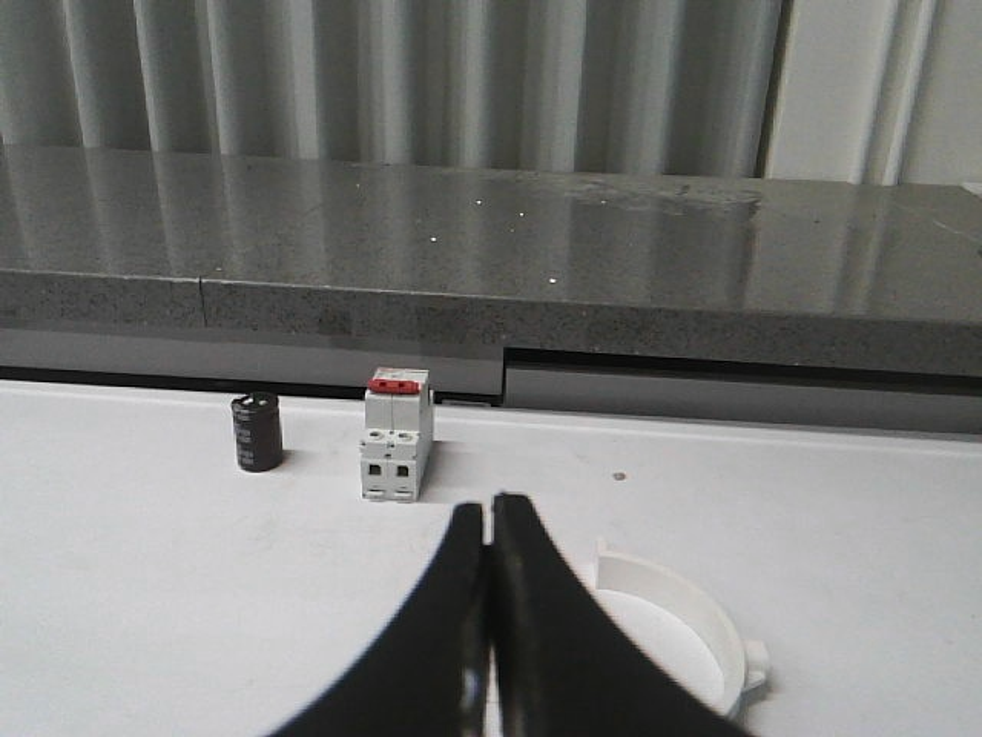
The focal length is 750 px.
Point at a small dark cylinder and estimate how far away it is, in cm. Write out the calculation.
Location: (257, 432)
Endpoints: (254, 393), (261, 471)
Apparent size = √((261 - 254)² + (471 - 393)²) = 78 px
Physical size ≈ 5.3 cm
Distance = focal length × physical size / apparent size = 750 × 5.3 / 78 = 51.0 cm
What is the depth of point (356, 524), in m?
0.454
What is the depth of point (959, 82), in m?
0.989
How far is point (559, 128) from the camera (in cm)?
102.7
